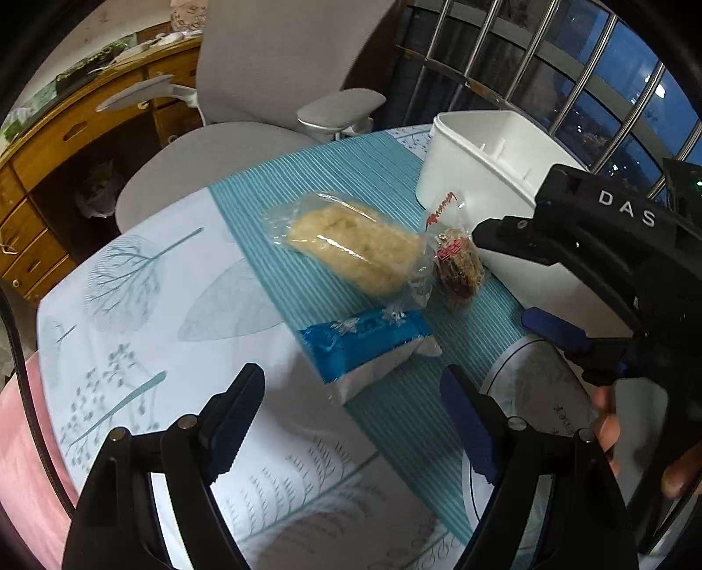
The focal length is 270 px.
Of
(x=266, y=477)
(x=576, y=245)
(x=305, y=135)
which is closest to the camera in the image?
(x=576, y=245)

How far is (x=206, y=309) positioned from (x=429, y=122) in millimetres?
703

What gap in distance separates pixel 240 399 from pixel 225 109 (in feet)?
2.48

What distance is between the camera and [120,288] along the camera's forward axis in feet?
0.52

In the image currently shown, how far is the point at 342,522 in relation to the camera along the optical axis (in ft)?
0.39

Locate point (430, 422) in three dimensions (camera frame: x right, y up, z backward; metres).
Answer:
(0.052, -0.081, -0.156)

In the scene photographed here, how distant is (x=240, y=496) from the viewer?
117mm

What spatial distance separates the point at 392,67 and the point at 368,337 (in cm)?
78.0

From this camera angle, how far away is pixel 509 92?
369 millimetres

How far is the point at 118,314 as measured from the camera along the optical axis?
151mm

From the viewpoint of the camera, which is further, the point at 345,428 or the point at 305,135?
the point at 305,135

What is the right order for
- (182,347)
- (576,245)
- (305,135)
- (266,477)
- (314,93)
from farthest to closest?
(305,135), (314,93), (182,347), (266,477), (576,245)

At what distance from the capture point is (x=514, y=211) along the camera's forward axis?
0.17 metres

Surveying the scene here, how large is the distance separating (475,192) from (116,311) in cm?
29.4

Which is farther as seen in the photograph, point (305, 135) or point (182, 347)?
point (305, 135)

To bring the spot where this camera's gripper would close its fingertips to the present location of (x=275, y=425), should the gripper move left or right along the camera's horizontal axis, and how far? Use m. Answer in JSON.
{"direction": "left", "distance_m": 0.043}

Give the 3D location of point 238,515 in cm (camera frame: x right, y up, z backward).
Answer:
(-6.6, -12.9, -11.1)

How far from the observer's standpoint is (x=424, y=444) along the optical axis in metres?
0.15

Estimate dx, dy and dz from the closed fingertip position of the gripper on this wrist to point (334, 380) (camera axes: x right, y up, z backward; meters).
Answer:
(-0.008, -0.012, -0.016)

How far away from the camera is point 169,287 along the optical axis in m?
0.17

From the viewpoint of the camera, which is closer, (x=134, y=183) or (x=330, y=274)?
(x=330, y=274)

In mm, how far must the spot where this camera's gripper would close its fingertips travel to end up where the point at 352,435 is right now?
50

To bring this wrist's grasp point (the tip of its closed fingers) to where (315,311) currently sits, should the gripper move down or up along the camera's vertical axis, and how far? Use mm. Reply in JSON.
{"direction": "up", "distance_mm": 26}

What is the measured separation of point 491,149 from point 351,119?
20.6 cm

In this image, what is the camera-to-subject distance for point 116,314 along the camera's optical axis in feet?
0.49

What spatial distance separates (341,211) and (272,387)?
0.12 meters

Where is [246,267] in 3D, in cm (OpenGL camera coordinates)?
(-7.5, 2.2, -18.6)
